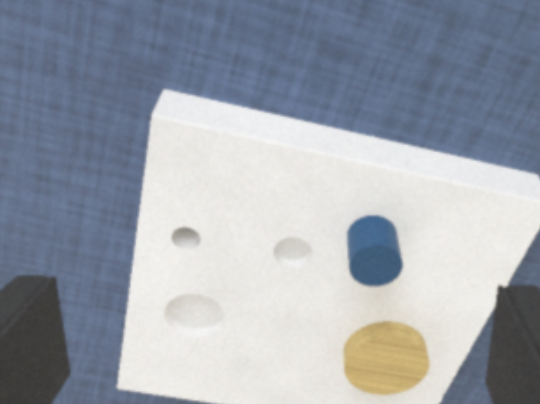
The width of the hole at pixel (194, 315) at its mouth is 18 mm.
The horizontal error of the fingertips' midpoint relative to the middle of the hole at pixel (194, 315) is 51 mm.
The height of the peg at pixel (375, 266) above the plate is 13 mm.
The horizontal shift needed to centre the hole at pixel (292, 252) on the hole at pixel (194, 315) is 38 mm.
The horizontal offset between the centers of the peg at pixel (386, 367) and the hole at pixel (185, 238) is 73 mm.
